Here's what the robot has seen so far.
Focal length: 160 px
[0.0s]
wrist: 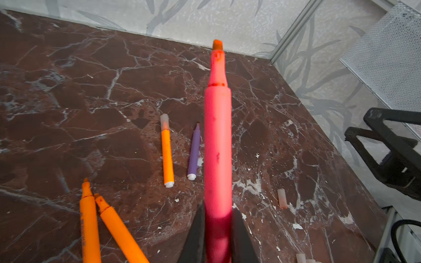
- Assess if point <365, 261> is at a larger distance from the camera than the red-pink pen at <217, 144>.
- Yes
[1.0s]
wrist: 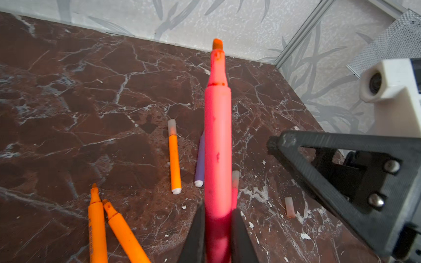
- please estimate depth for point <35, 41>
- About 31.3 centimetres from the camera.
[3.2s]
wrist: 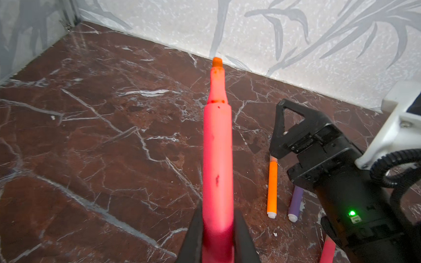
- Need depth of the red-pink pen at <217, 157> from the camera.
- Maybe 8.2 centimetres.
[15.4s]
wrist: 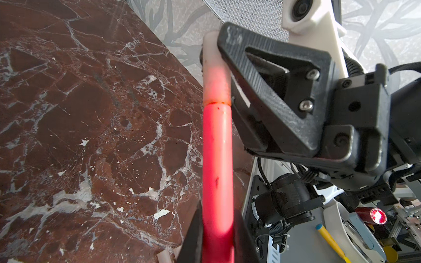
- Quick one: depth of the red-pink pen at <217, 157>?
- 7.8 centimetres.
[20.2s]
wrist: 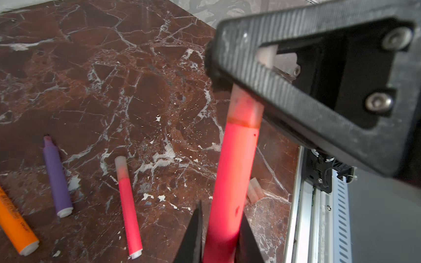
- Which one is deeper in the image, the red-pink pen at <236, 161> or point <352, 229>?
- point <352, 229>
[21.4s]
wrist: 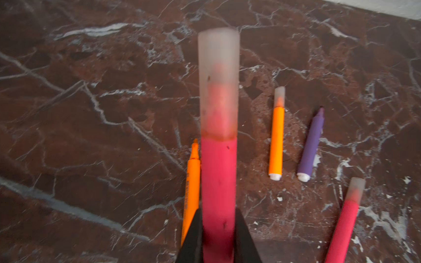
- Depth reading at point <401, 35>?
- I'd estimate 37.1 centimetres.
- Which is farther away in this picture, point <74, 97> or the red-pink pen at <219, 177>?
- Point <74, 97>, I'd say.
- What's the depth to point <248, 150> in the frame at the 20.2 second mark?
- The camera is 6.5 centimetres from point <248, 150> in the frame at the 20.2 second mark.
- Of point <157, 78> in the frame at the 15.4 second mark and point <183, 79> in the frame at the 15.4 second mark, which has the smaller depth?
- Point <157, 78> in the frame at the 15.4 second mark is closer.
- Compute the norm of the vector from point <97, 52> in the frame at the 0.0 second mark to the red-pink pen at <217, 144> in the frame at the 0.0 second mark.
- Best guess: 40.2 centimetres.
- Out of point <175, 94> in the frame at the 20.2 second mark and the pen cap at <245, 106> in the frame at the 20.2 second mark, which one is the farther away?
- That would be point <175, 94> in the frame at the 20.2 second mark.
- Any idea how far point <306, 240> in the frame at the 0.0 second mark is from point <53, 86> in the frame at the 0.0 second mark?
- Looks like 53.5 centimetres.
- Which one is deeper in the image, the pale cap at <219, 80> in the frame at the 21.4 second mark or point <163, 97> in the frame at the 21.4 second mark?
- Point <163, 97> in the frame at the 21.4 second mark, by depth.
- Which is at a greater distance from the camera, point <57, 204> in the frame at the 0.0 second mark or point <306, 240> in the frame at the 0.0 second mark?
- Point <306, 240> in the frame at the 0.0 second mark, it's more distant.
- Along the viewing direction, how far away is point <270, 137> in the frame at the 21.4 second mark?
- Maybe 23.3 centimetres.
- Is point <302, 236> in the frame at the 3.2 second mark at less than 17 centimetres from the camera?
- No
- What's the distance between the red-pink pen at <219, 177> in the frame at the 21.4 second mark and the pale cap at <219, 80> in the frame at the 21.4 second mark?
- About 3.4 centimetres, straight-line.
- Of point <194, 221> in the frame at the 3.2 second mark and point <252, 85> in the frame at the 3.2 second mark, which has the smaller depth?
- Should be point <194, 221> in the frame at the 3.2 second mark.
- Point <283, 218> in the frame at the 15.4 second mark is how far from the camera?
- Approximately 36.3 centimetres.
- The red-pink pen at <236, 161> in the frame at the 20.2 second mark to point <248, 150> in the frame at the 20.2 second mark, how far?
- It comes to 0.7 centimetres.
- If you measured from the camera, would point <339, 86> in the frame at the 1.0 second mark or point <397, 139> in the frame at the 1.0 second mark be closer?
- Point <397, 139> in the frame at the 1.0 second mark, it seems.
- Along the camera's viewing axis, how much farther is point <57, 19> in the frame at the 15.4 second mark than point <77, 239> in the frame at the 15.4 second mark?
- My estimate is 14.7 centimetres.
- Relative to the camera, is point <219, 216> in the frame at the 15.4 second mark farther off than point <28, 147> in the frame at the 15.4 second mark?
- No
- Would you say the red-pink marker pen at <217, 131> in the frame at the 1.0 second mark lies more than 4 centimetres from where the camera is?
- Yes
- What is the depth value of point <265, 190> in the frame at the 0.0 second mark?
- The camera is 35.8 centimetres from point <265, 190> in the frame at the 0.0 second mark.
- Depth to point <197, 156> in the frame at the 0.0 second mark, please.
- It's about 31.8 centimetres away.
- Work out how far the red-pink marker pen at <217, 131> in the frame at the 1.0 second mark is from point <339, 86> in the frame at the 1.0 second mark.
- Around 77.4 centimetres, point to point.
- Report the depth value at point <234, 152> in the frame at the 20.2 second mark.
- Point <234, 152> in the frame at the 20.2 second mark sits about 6.5 centimetres away.
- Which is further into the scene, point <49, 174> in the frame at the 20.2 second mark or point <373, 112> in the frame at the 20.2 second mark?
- It's point <49, 174> in the frame at the 20.2 second mark.
